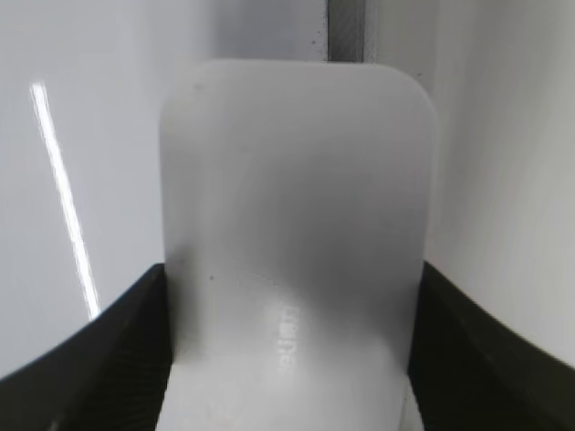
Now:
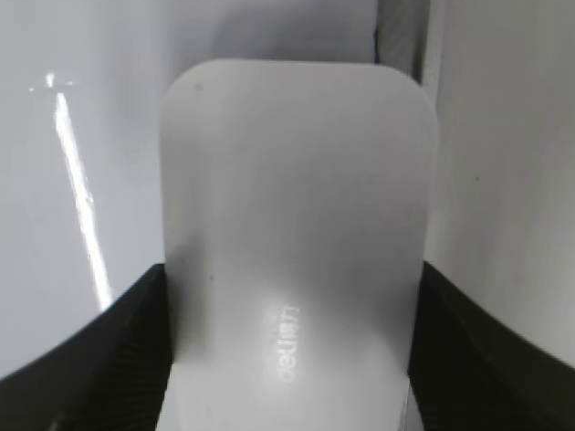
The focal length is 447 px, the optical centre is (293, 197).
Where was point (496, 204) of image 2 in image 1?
[442, 113]
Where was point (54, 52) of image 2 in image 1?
out of view
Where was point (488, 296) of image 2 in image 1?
[439, 196]
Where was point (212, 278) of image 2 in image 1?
moved
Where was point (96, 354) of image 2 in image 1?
on the gripper
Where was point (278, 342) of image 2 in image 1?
moved
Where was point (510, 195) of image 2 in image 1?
[453, 106]
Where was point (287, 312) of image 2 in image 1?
moved
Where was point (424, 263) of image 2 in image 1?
on the gripper
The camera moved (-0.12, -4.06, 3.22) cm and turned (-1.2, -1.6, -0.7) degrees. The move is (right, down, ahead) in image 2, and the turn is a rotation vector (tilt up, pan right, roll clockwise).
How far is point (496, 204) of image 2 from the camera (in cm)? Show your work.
Match in image 1: (442, 113)
Lens distortion: small
Without the rotation = (442, 113) rotated by (1.2, 1.6, 0.7) degrees = (458, 104)
Disparity in y = 104 - 204 = -100 px
Pixels from centre = 104 - 197 = -93 px
Depth = (focal length * move down - pixels from centre * move ahead) / disparity = (447 * (-4.06) - (-93) * 3.22) / (-100) = (-1814.82 - (-299.46)) / (-100) = -1515.36 / (-100) = 15.2 cm
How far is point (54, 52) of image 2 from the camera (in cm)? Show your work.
Match in image 1: out of view, so can't triangulate
Estimated depth: about 14.8 cm
